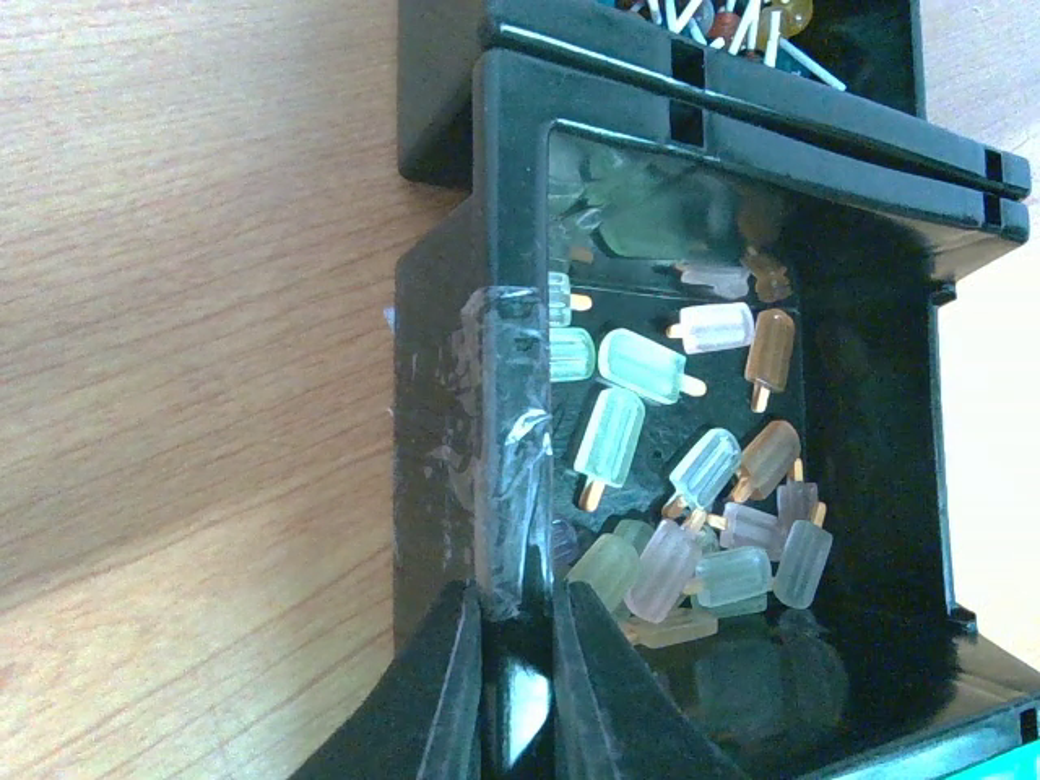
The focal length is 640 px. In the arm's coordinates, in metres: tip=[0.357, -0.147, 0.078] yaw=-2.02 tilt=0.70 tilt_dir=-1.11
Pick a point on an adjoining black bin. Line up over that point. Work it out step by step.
Adjoining black bin: at (879, 681)
Going straight down, the gripper lands at: (518, 622)
Gap right in the picture ≈ 0.106 m
Gap up in the picture ≈ -0.030 m
Picture right, in the arm's axes = (cos(yaw), sin(yaw)) = (cos(-2.02), sin(-2.02)) = (-0.434, -0.901)
Picture up, in the arm's axes = (-sin(yaw), cos(yaw)) = (0.901, -0.434)
Move = gap right * picture right + gap up * picture up = 0.106 * (-0.434, -0.901) + (-0.030) * (0.901, -0.434) = (-0.073, -0.082) m
Goal = tip + move = (0.357, -0.147) + (-0.073, -0.082) = (0.284, -0.229) m
Distance to move = sqrt((-0.073)^2 + (-0.082)^2) = 0.110 m
Lined up before the move (within 0.02 m)? 0.110 >= 0.02, so no
